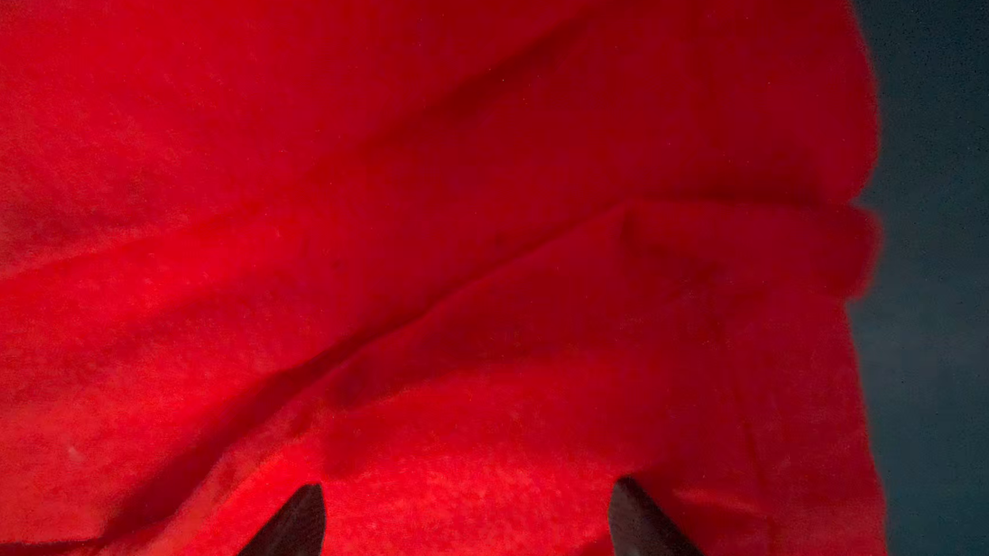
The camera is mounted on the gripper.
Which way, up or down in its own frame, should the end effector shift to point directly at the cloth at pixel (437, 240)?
up
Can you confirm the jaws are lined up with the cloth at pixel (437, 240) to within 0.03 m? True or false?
false
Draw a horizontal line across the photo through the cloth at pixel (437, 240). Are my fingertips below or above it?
below
